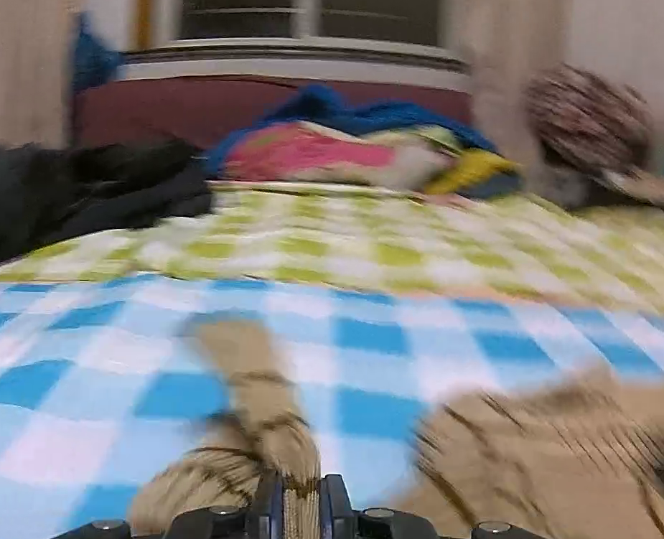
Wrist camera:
Identify the one closer to the camera: the blue-checked blanket @ (69, 351) or the point at (259, 17). Not visible? Then just say "can't see it".
blue-checked blanket @ (69, 351)

How far from the point at (563, 241) is the point at (362, 464) in centimetres?
72.1

Is the point at (468, 249) nearer the camera than the point at (525, 75), or is it the reverse?
point at (468, 249)

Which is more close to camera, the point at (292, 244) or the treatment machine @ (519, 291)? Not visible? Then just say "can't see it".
can't see it

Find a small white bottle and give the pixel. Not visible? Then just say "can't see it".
can't see it

